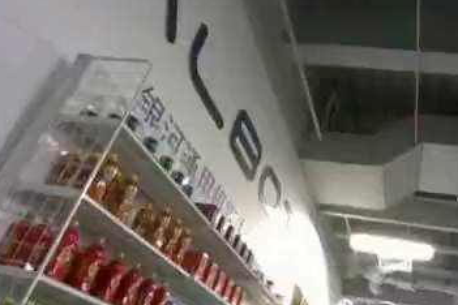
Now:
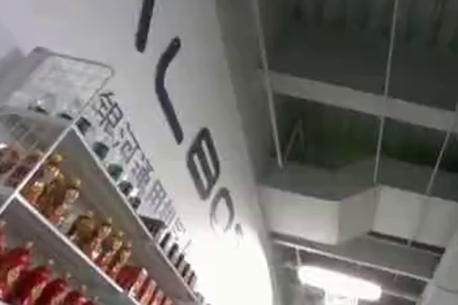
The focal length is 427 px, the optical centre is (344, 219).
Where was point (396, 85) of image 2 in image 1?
[427, 37]
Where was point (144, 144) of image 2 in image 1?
[188, 133]
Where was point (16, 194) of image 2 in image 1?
[83, 196]
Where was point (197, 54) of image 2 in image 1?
[225, 37]
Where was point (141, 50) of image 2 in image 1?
[172, 41]
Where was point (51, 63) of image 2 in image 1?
[94, 67]
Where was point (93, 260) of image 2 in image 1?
[159, 249]
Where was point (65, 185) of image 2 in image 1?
[124, 182]
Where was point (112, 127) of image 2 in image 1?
[157, 120]
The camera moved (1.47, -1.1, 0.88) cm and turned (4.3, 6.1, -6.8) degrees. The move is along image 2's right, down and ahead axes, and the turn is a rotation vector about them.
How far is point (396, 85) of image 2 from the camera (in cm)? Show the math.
Match in image 1: (427, 37)
Lens distortion: small
Without the rotation = (427, 37) rotated by (-4.3, -6.1, 6.8) degrees = (397, 84)
Disparity in x = 397 - 396 = 1 px, too small to triangulate
Depth by eye ~ 312.3 cm
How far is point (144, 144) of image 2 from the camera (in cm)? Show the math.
Match in image 1: (188, 133)
Lens distortion: small
Without the rotation = (188, 133) rotated by (-4.3, -6.1, 6.8) degrees = (147, 142)
Disparity in x = 147 - 144 = 3 px, too small to triangulate
Depth by eye ~ 231.6 cm
